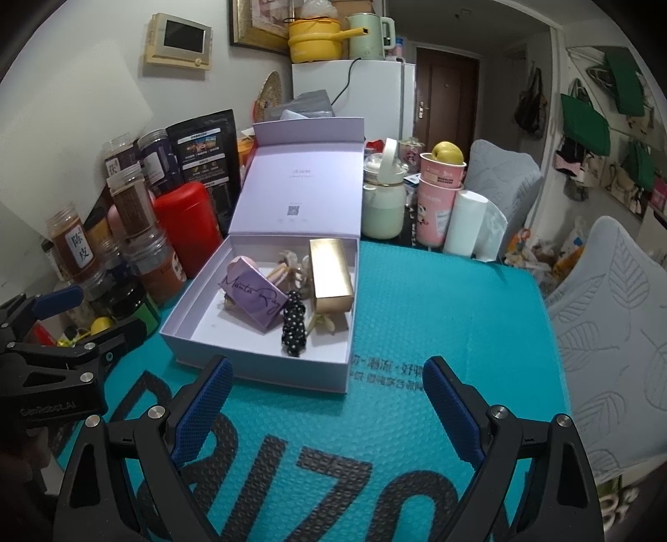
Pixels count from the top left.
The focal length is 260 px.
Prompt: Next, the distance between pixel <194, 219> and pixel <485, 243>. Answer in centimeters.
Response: 51.2cm

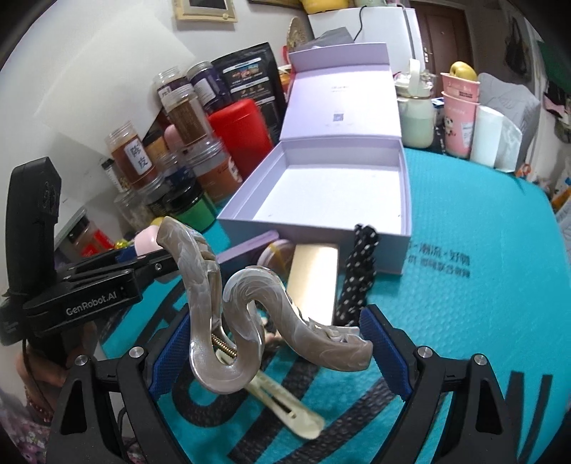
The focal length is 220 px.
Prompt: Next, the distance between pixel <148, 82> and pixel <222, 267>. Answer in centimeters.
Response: 41.7cm

